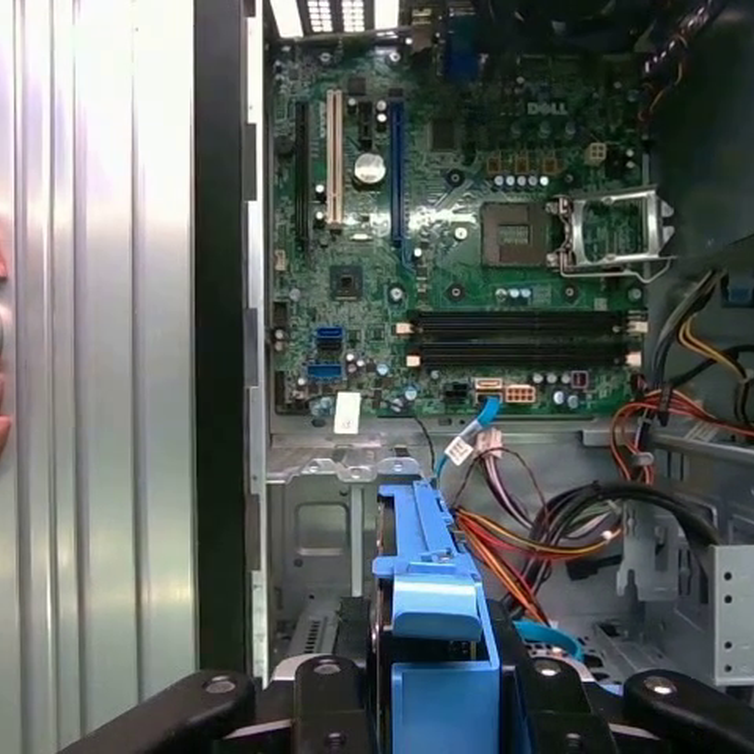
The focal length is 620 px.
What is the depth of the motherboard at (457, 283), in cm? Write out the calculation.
Actual size ≈ 23.0 cm
Edges: (457, 54), (457, 413)
Size in the image = 413 − 54 = 359 px
Distance = focal length × actual size ÷ size in the image = 620 × 23.0 ÷ 359 = 39.7 cm
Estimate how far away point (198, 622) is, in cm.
24.9
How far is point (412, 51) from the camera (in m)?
0.39
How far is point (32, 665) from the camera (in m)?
0.42
